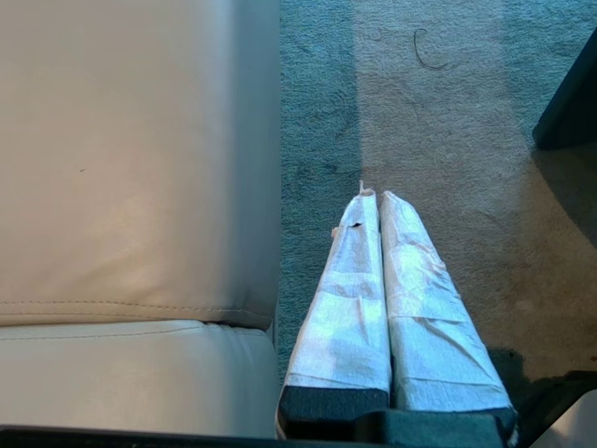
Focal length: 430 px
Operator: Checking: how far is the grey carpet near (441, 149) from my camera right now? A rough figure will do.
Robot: 71cm.
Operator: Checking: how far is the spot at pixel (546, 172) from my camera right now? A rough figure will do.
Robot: 67cm.
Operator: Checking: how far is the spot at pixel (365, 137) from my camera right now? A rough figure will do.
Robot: 73cm.
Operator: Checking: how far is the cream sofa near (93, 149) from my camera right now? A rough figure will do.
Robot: 27cm.
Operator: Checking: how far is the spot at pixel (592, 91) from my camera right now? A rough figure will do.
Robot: 48cm.
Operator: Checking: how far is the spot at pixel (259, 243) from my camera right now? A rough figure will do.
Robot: 33cm.
